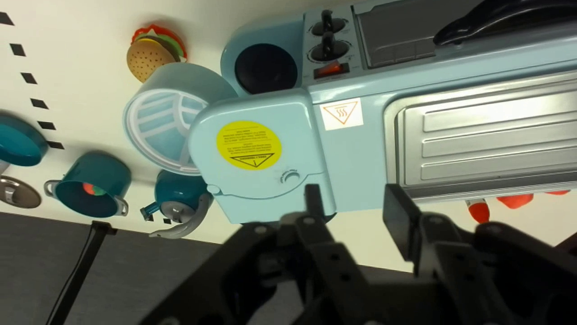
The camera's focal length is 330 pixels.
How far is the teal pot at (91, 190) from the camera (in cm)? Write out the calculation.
Real span ~ 15.9 cm
Opposite edges: (50, 180), (128, 187)
Span in the image = sqrt((128 - 50)**2 + (187 - 180)**2) = 78 px
Depth = focal length * real span / span in the image = 330 * 15.9 / 78 = 67.3 cm
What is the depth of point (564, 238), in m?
0.76
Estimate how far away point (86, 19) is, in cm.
45.5
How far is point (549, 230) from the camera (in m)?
0.74
